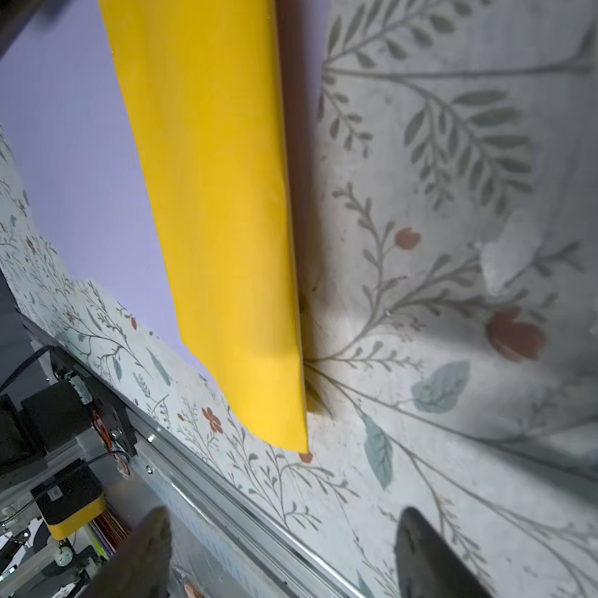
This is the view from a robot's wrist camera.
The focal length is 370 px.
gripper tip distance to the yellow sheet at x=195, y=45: 12.5 cm.
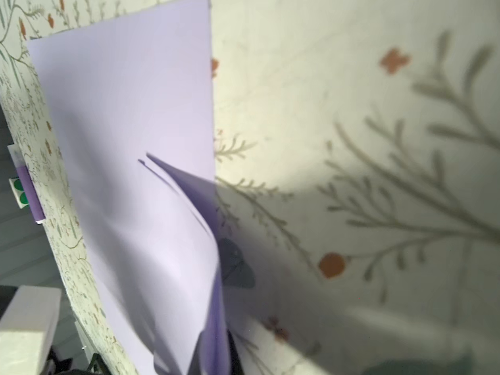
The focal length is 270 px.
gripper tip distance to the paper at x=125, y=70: 10.8 cm.
